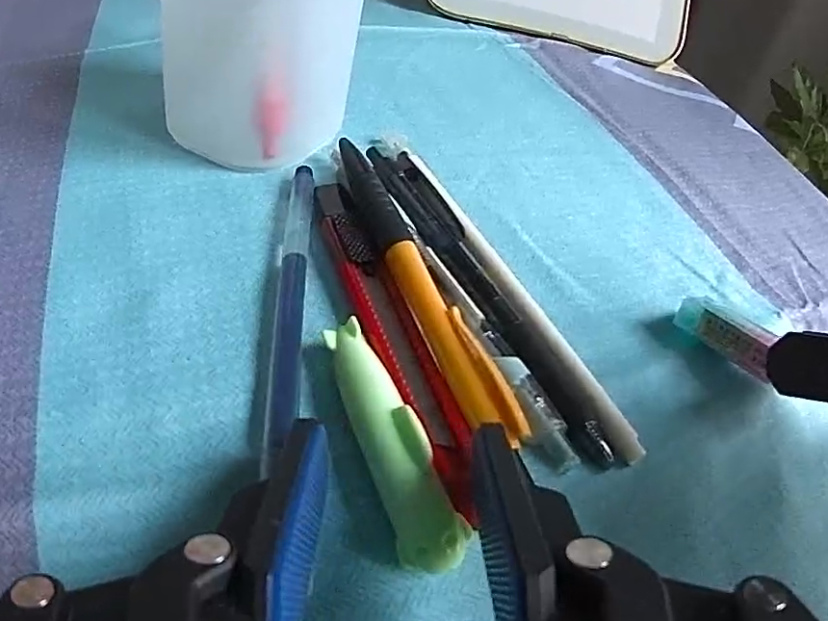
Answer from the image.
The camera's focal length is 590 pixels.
Query: After exchanging the two side halves of this picture, would the right half contain the frosted cup?
Result: yes
Query: If the arm reached for the image centre instead of the frosted cup, which way would it need to shift to reach the frosted cup, right or left?
Result: left
